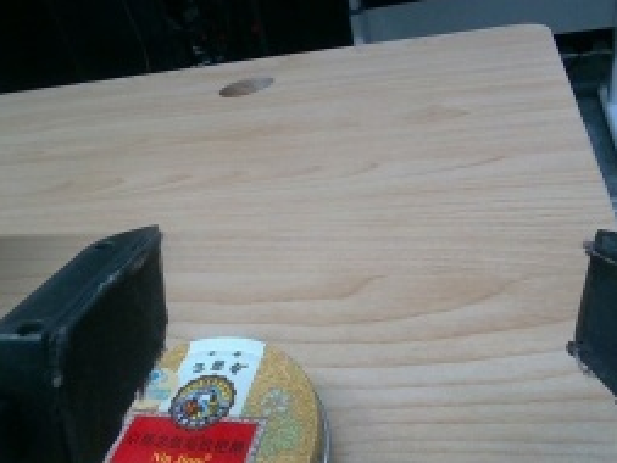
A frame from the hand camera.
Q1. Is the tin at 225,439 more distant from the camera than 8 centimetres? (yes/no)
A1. Yes

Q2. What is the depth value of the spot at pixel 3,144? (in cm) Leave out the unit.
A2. 46.5

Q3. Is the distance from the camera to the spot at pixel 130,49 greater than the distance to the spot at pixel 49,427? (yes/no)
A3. Yes

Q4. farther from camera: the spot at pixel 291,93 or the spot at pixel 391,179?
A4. spot at pixel 291,93

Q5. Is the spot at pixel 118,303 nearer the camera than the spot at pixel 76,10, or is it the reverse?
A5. spot at pixel 118,303

